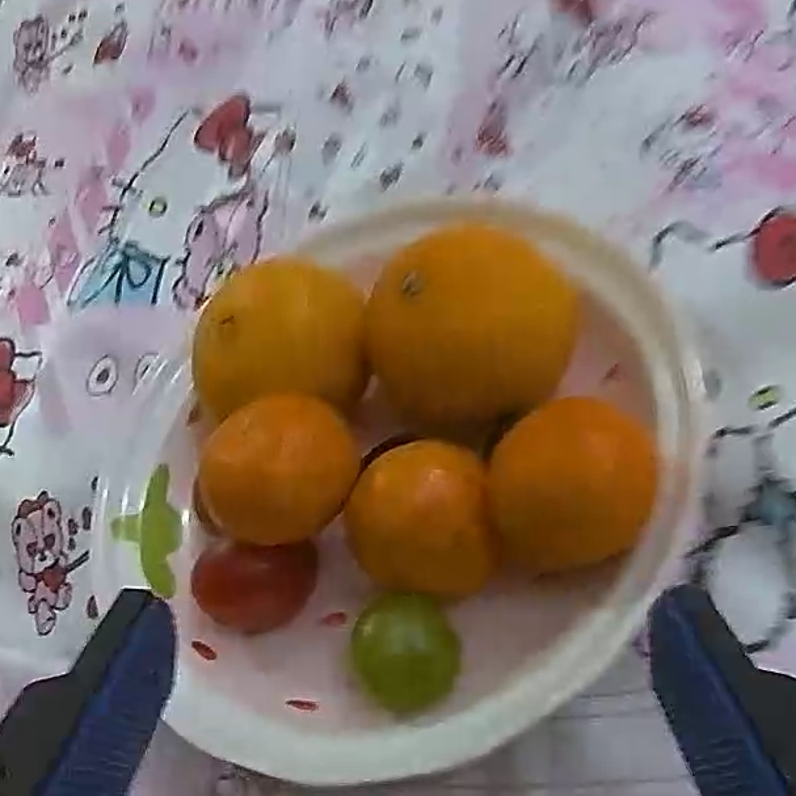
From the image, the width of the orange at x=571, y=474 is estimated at 4 centimetres.
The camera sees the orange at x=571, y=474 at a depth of 19 centimetres.
